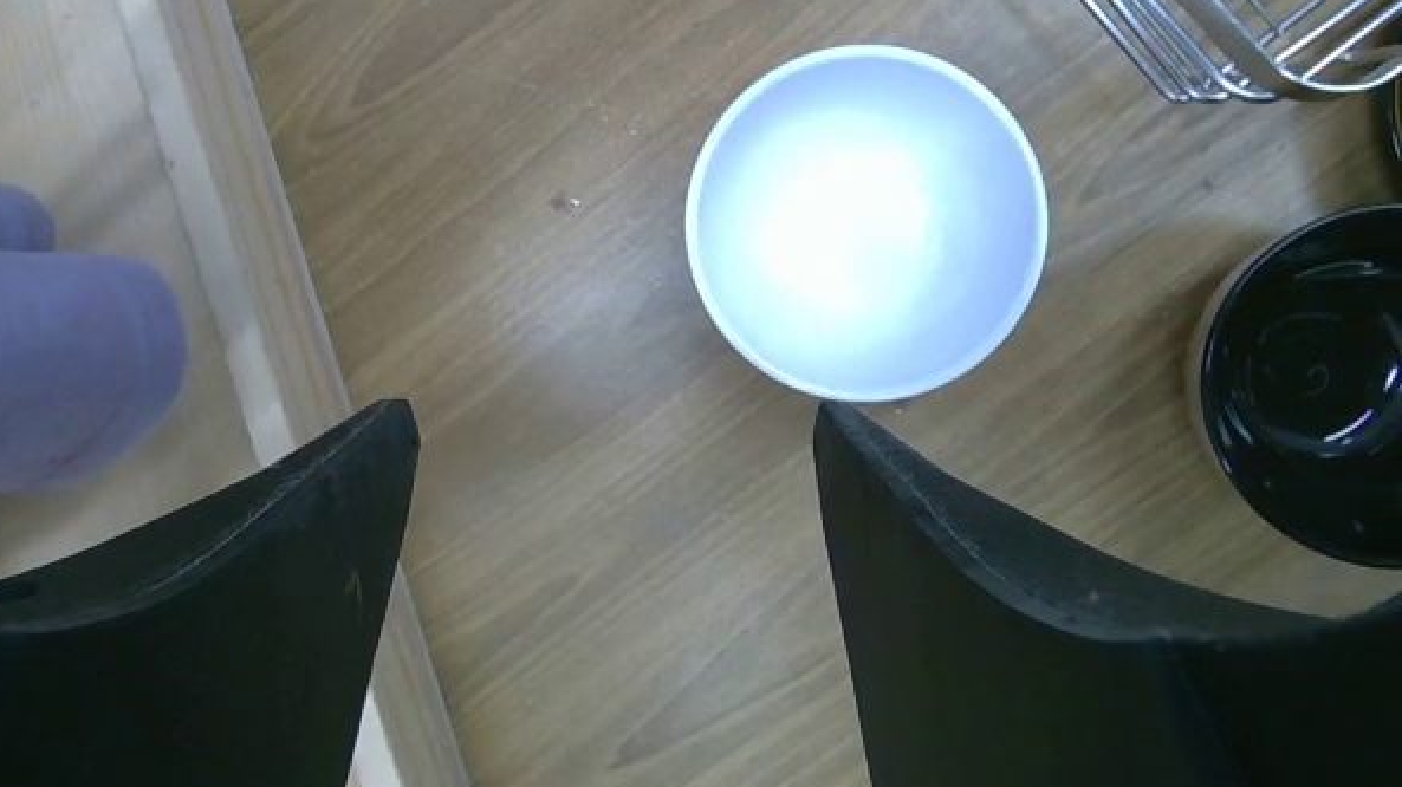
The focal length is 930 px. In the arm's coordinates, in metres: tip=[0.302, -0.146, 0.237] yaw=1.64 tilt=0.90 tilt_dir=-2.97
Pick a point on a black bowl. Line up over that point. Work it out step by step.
Black bowl: pixel (1299, 362)
Where the gripper would land: (708, 361)
Offset right in the picture ≈ 0.214 m
Offset up in the picture ≈ 0.000 m
Picture right, in the arm's axes = (cos(yaw), sin(yaw)) = (cos(1.64), sin(1.64)) = (-0.069, 0.998)
Picture up, in the arm's axes = (-sin(yaw), cos(yaw)) = (-0.998, -0.069)
Move = offset right × picture right + offset up × picture up = 0.214 × (-0.069, 0.998) + 0.000 × (-0.998, -0.069) = (-0.015, 0.214) m
Goal = tip + move = (0.302, -0.146) + (-0.015, 0.214) = (0.287, 0.068) m
Distance to move = √((-0.015)² + 0.214²) = 0.215 m
Lined up before moving (within 0.02 m)? 0.215 ≥ 0.02, so no
